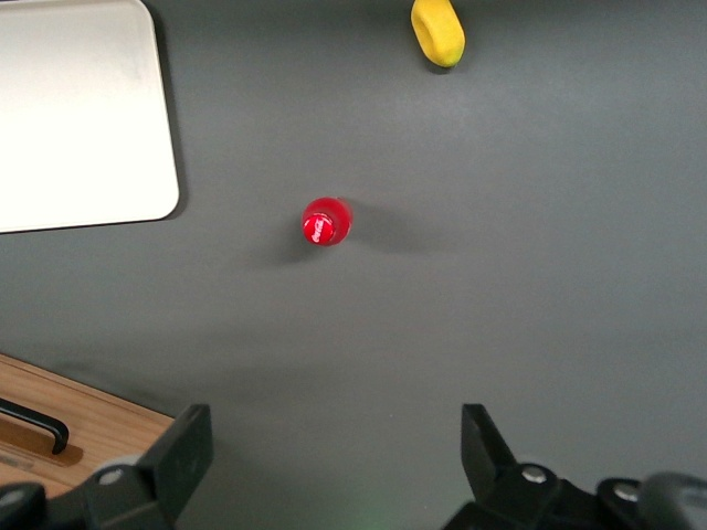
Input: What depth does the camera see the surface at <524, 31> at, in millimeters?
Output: Close to 528 millimeters.
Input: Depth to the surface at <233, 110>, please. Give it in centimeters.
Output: That's 53.7 centimeters.
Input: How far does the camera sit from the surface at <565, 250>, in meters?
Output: Looks like 0.576 meters.
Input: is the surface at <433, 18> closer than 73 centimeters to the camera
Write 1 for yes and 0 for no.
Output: 1
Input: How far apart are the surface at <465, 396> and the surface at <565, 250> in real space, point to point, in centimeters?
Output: Close to 24.7 centimeters.
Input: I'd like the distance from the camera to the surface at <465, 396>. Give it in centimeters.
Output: Around 60.9 centimeters.
